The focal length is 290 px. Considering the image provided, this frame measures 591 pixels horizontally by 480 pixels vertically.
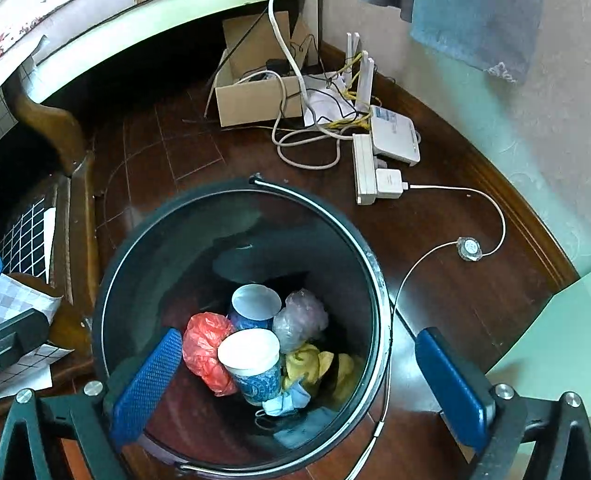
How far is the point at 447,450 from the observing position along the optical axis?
0.302 meters

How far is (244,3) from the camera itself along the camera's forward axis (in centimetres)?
55.0

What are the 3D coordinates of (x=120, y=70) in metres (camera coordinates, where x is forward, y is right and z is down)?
(0.756, -0.632, -0.617)

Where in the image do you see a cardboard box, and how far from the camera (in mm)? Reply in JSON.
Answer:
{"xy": [255, 97], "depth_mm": 585}

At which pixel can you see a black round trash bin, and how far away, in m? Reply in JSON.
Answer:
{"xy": [369, 260], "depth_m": 0.204}

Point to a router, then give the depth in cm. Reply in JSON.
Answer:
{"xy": [392, 139], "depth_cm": 54.8}

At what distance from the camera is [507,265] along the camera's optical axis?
42.9 centimetres

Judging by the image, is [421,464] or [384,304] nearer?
[384,304]

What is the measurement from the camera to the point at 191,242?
0.288 metres

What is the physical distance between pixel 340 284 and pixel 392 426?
10.13 inches

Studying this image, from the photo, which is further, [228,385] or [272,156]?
[272,156]

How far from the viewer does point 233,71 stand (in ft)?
2.393

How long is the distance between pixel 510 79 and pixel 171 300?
1.536ft

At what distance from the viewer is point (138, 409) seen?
0.068 metres

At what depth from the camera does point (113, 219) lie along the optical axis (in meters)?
0.552

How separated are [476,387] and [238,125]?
0.706 m

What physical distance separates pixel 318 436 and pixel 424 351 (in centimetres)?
10.3

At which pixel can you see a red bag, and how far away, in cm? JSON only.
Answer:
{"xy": [204, 353], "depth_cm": 31.6}

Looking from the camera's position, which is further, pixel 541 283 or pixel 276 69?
pixel 276 69

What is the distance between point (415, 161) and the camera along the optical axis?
542 millimetres

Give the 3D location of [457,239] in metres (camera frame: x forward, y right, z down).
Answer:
(0.465, 0.295, -0.001)

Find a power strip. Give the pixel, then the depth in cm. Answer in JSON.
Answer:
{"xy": [365, 169], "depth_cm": 49.0}

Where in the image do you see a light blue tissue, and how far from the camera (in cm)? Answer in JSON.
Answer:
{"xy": [285, 404], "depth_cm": 29.5}
